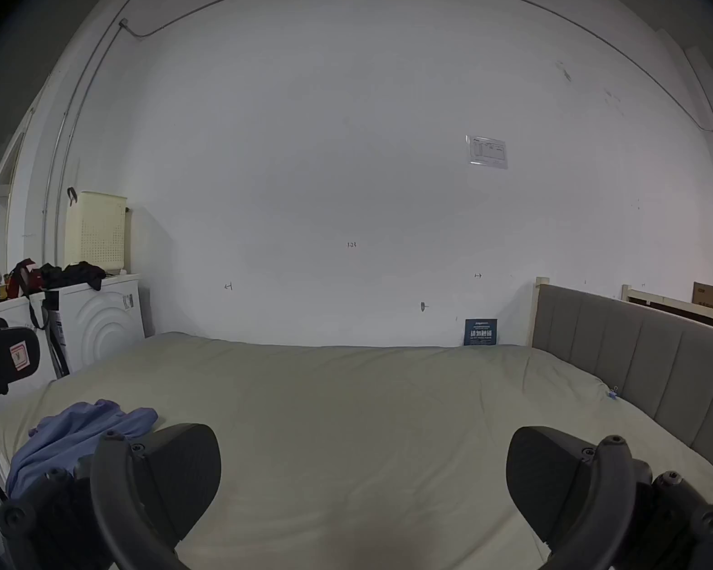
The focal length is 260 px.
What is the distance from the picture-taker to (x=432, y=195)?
1132 millimetres

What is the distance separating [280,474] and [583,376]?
0.945 meters

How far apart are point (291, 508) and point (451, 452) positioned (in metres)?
0.339

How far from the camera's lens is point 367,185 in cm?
114.7

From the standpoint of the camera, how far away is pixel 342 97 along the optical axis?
1.102 metres

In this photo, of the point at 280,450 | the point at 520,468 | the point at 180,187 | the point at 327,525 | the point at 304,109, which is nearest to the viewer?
the point at 520,468

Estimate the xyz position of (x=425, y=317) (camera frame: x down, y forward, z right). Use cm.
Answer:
(15.1, 118.5, 32.8)

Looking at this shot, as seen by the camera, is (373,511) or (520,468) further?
(373,511)

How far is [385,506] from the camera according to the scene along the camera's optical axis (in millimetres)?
320

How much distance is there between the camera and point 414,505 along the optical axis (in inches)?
12.44

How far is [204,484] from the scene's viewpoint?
0.060m

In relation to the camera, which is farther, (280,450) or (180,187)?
(180,187)

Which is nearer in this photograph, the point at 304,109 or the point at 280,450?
the point at 280,450

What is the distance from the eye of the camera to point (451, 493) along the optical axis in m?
0.332

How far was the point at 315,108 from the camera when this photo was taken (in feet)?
3.664

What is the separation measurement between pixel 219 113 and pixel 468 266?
1.598 m

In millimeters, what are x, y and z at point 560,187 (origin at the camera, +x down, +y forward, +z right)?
(-562, 1068, 1116)

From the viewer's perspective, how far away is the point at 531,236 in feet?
3.650

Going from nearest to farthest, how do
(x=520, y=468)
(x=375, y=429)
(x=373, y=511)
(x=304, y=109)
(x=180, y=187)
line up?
(x=520, y=468) → (x=373, y=511) → (x=375, y=429) → (x=304, y=109) → (x=180, y=187)

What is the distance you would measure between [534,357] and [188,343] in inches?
61.59

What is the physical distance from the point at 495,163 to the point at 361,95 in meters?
0.758

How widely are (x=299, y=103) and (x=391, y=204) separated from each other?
2.429 feet

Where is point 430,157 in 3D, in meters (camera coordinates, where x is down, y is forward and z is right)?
(-0.618, 1.113, 0.345)
